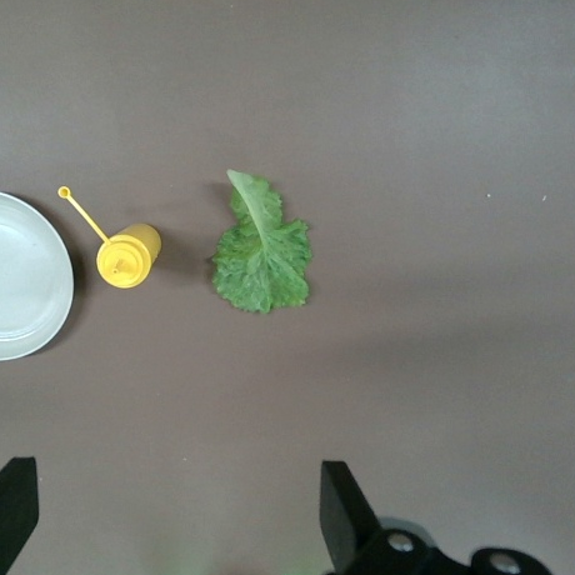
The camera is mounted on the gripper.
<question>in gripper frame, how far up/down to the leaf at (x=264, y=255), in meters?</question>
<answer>Up: 0.060 meters</answer>
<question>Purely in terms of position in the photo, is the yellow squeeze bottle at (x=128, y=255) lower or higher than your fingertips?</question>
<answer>Higher</answer>
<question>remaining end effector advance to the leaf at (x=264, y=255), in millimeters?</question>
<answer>~388 millimeters</answer>
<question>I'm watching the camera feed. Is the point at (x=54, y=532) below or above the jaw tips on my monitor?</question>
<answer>Below</answer>
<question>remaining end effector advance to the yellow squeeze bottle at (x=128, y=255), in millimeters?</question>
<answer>~262 millimeters</answer>
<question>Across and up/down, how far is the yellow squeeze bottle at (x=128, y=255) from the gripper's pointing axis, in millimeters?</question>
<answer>Left: 62 millimeters / up: 64 millimeters</answer>
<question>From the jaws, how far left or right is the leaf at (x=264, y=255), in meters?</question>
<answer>Right: 0.069 meters</answer>
